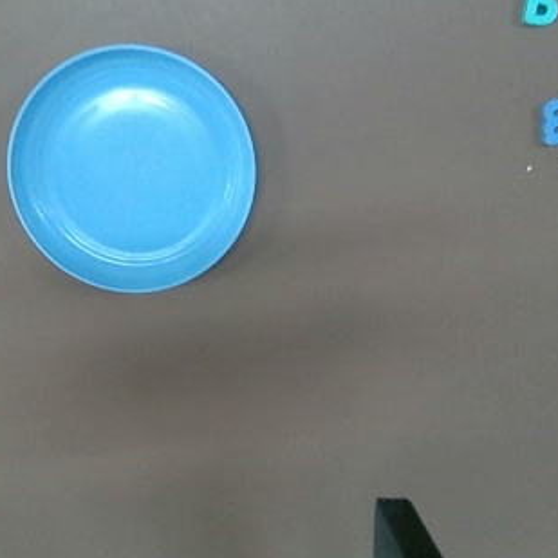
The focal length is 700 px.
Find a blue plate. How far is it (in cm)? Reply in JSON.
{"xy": [130, 147], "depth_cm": 57.0}
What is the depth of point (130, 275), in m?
0.586
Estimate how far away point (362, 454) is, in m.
0.638
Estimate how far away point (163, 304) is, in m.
0.606
